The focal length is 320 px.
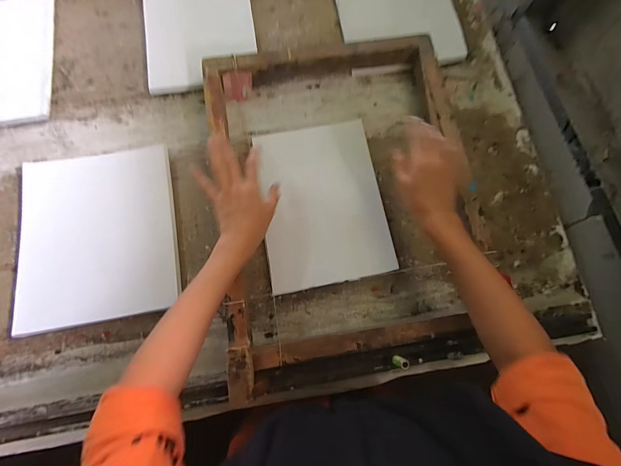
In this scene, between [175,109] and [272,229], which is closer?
[272,229]

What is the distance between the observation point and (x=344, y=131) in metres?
0.522

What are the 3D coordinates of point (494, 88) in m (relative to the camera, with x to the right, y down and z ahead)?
(0.344, -0.270, 0.593)

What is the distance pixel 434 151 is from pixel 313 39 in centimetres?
35.8

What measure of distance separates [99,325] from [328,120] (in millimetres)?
500

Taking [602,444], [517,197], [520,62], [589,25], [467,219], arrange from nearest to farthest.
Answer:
[602,444] → [467,219] → [517,197] → [589,25] → [520,62]

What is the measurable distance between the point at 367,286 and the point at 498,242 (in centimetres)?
23.6

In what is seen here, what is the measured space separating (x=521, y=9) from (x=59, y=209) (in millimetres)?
1190

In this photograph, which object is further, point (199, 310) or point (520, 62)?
point (520, 62)

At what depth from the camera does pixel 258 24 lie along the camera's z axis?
0.612 metres

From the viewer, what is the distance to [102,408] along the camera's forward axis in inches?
11.36

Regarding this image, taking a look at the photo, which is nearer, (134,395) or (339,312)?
(134,395)

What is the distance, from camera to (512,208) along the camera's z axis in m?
0.538

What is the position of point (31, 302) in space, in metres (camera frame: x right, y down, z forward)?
(-0.417, 0.104, 0.473)

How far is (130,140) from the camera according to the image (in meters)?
0.559

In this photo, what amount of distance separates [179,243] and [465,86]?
0.582m

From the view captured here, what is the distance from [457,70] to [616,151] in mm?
511

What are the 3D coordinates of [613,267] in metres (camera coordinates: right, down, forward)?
(0.739, 0.085, 0.772)

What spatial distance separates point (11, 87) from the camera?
562mm

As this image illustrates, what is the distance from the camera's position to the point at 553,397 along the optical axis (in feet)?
0.951

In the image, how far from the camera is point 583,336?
49.8cm

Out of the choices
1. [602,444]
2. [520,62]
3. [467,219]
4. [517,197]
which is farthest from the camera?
[520,62]

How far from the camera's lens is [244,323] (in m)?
0.438
